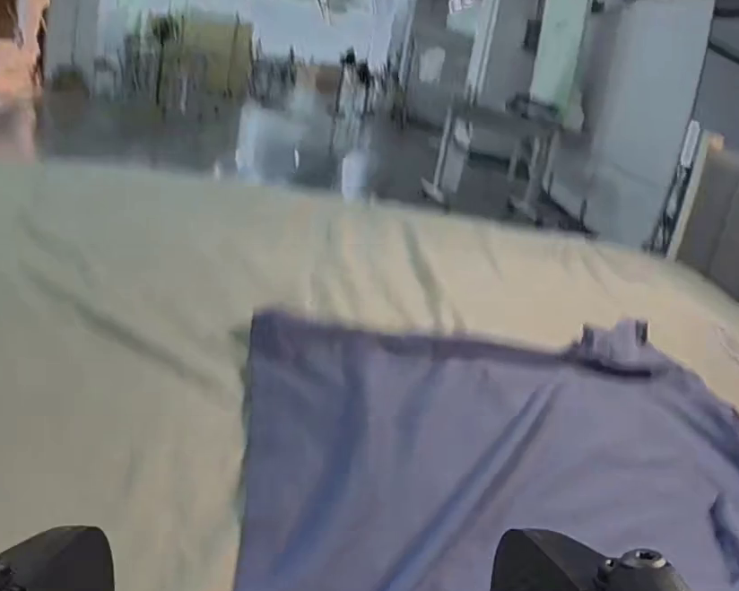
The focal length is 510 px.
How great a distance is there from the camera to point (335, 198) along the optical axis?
117.1 centimetres

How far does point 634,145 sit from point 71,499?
370.3cm

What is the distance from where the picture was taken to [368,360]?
1.770 ft

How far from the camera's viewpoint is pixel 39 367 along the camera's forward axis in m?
0.417

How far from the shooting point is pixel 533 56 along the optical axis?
18.553 ft

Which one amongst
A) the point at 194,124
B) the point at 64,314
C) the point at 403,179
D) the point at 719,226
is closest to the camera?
the point at 64,314

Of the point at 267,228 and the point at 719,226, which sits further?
the point at 719,226

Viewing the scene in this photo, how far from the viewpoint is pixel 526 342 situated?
0.685 meters

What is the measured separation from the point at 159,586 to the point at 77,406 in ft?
0.630

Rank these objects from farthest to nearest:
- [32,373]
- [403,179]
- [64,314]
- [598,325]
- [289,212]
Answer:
[403,179], [289,212], [598,325], [64,314], [32,373]

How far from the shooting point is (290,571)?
0.287 m

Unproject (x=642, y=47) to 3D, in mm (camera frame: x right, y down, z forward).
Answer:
(1975, -1729, 3060)

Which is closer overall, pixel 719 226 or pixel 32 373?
pixel 32 373

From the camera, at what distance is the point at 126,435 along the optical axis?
37.3 cm

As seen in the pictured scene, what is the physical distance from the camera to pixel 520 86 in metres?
5.799

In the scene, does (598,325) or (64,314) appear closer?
(64,314)

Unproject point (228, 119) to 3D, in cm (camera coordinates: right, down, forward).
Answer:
(-155.0, -199.1, 537.9)

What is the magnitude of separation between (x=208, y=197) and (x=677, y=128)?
2871mm

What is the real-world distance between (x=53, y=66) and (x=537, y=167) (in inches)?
247.33

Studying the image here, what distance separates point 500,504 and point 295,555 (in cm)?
18.1

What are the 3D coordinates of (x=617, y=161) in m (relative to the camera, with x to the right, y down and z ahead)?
(1.805, -0.954, 3.376)

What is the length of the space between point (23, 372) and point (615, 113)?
3997 millimetres

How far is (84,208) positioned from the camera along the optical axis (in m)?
0.823
